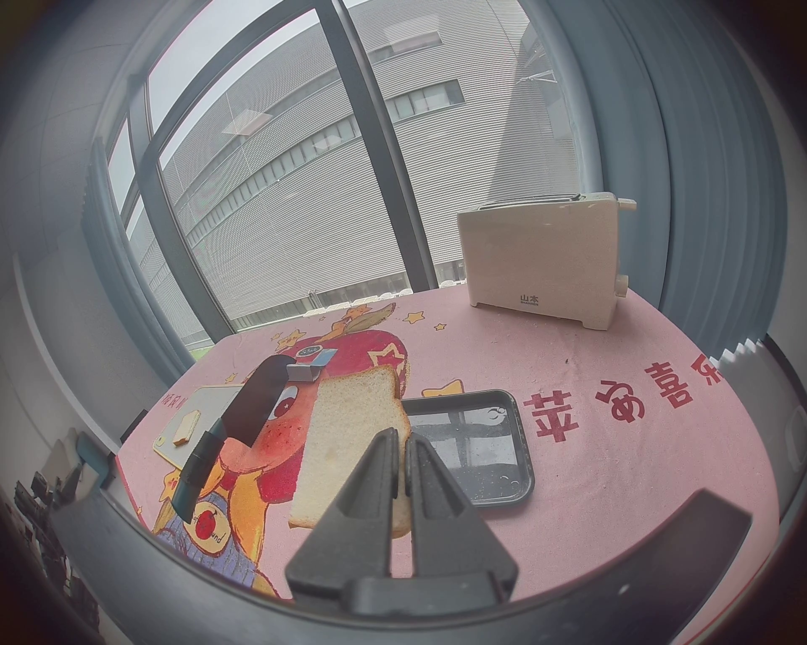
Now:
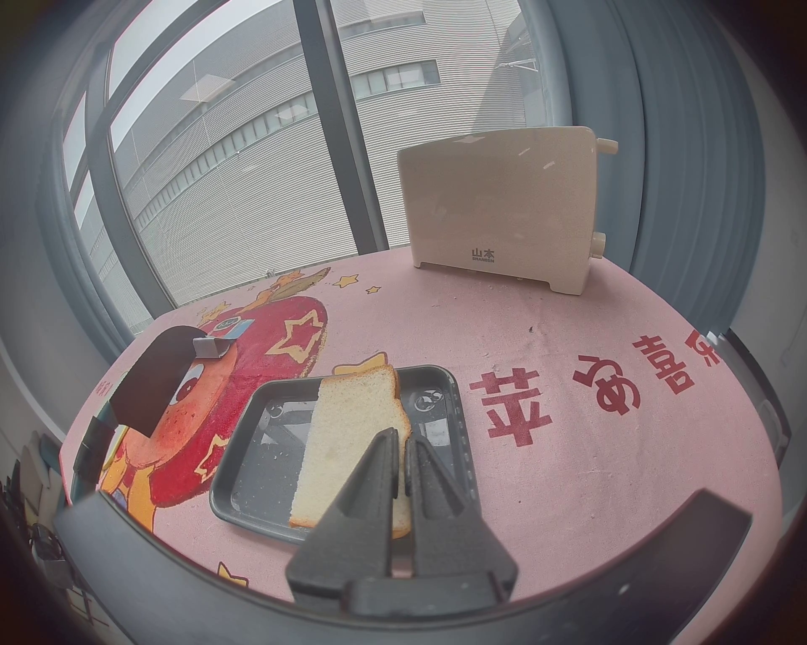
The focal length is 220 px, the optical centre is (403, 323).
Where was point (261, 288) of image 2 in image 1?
[333, 319]
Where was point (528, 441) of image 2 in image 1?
[563, 439]
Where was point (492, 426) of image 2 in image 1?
[539, 429]
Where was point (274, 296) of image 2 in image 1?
[349, 328]
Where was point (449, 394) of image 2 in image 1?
[511, 410]
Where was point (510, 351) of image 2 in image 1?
[551, 378]
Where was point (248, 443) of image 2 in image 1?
hidden
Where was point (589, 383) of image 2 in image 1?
[607, 400]
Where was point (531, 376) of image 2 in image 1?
[565, 396]
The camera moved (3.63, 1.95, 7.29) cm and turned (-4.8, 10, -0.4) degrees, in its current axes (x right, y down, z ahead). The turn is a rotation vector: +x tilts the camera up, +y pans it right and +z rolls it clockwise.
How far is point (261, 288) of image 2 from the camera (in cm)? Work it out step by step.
Match in image 1: (333, 319)
Lens distortion: too large to triangulate
Depth by eye ≈ 39.6 cm
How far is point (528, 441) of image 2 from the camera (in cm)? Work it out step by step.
Match in image 1: (563, 439)
Lens distortion: too large to triangulate
Depth by eye ≈ 10.3 cm
